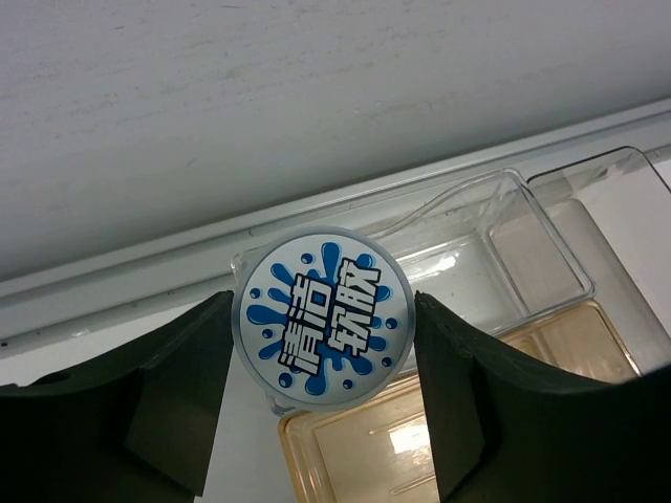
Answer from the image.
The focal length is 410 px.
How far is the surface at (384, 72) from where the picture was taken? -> It's about 24 centimetres away.
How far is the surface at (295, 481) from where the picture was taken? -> It's about 17 centimetres away.
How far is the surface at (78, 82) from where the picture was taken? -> It's about 19 centimetres away.
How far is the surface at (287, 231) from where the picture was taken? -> It's about 30 centimetres away.
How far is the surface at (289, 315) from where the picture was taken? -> It's about 14 centimetres away.
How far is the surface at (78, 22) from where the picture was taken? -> It's about 17 centimetres away.
